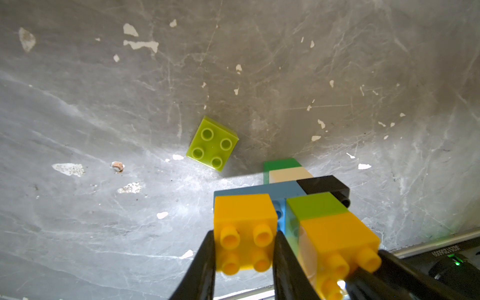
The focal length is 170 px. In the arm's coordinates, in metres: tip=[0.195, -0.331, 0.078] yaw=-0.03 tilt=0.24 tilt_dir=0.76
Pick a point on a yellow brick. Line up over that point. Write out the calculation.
Yellow brick: at (245, 218)
Going straight down, the gripper lands at: (241, 241)
Gap right in the picture ~ 0.001 m
Gap up in the picture ~ 0.020 m
Picture right, in the arm's axes = (cos(yaw), sin(yaw)) = (cos(-0.03), sin(-0.03)) = (1.000, -0.030)
Picture up, in the arm's axes = (-sin(yaw), cos(yaw)) = (0.030, 1.000)
Move = gap right * picture right + gap up * picture up = 0.001 * (1.000, -0.030) + 0.020 * (0.030, 1.000) = (0.002, 0.020) m
Target = tip + move = (0.195, -0.331) + (0.002, 0.020) = (0.197, -0.311) m
Distance to move = sqrt(0.002**2 + 0.020**2) = 0.02010 m
Lined up before the move (within 0.02 m)? 0.02010 >= 0.02, so no
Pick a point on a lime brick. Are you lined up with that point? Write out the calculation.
Lime brick: at (215, 140)
Going straight down, the gripper lands at: (241, 241)
Gap right in the picture ~ -0.010 m
Gap up in the picture ~ 0.043 m
Picture right, in the arm's axes = (cos(yaw), sin(yaw)) = (cos(-0.03), sin(-0.03)) = (1.000, -0.030)
Picture up, in the arm's axes = (-sin(yaw), cos(yaw)) = (0.030, 1.000)
Move = gap right * picture right + gap up * picture up = -0.010 * (1.000, -0.030) + 0.043 * (0.030, 1.000) = (-0.009, 0.043) m
Target = tip + move = (0.195, -0.331) + (-0.009, 0.043) = (0.186, -0.288) m
Distance to move = sqrt((-0.009)**2 + 0.043**2) = 0.044 m
Lined up (within 0.02 m)? 0.044 >= 0.02, so no
